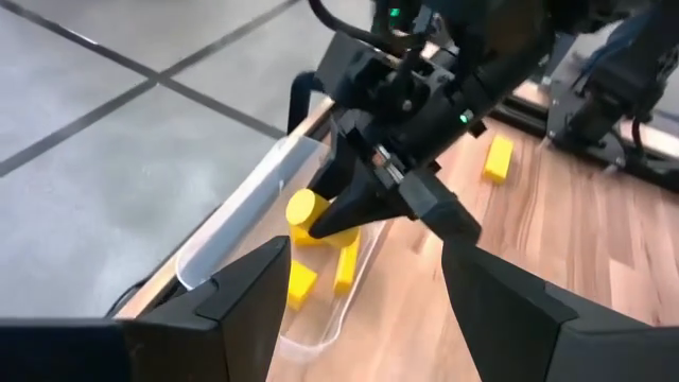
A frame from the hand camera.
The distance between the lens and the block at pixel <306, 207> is 0.3 meters.
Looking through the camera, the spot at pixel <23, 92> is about 1.7 meters away.
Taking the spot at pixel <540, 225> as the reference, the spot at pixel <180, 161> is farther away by 1.1 meters.
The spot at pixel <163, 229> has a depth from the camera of 1.4 meters.
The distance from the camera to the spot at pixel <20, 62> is 1.9 meters.
